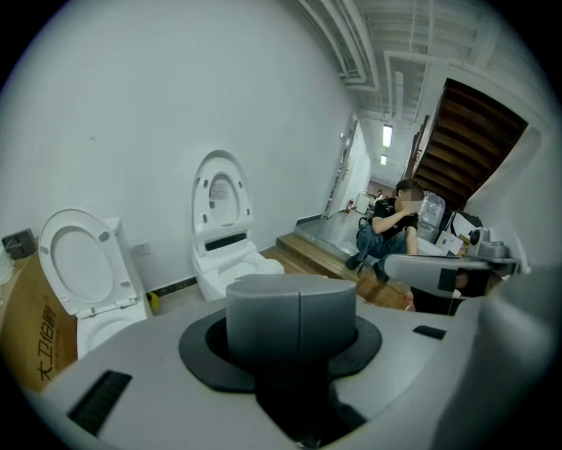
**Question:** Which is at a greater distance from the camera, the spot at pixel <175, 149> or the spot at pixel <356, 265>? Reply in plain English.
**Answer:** Comparing the spot at pixel <356, 265> and the spot at pixel <175, 149>, the more distant object is the spot at pixel <356, 265>.

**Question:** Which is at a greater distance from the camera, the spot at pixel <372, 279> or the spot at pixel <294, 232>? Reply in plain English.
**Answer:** Comparing the spot at pixel <294, 232> and the spot at pixel <372, 279>, the more distant object is the spot at pixel <294, 232>.

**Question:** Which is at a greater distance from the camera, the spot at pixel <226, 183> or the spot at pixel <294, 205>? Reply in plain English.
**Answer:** Comparing the spot at pixel <294, 205> and the spot at pixel <226, 183>, the more distant object is the spot at pixel <294, 205>.

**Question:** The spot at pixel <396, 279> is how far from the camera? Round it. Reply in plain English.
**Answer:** The spot at pixel <396, 279> has a depth from the camera of 5 in.

